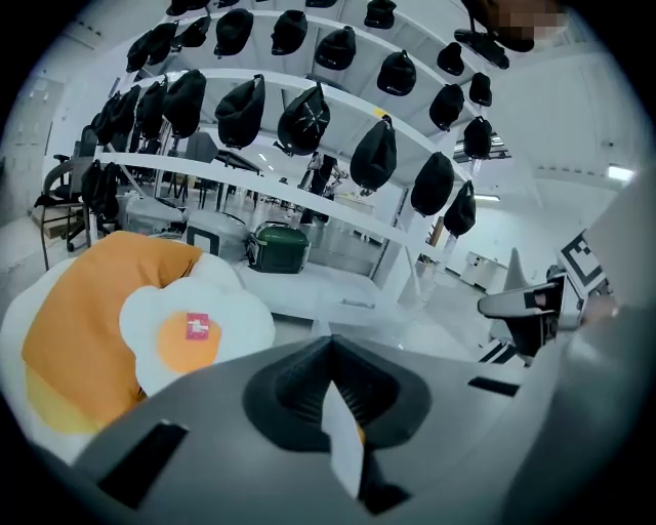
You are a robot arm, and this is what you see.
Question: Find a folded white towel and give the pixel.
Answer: Not visible.

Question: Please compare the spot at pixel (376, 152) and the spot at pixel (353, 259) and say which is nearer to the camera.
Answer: The spot at pixel (376, 152).

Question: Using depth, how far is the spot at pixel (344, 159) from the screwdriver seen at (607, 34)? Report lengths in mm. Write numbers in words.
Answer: Not in this picture.

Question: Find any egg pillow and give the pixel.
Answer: (191, 333)

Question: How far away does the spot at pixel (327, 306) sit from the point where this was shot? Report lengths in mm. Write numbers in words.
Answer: Six hundred sixty-five millimetres.

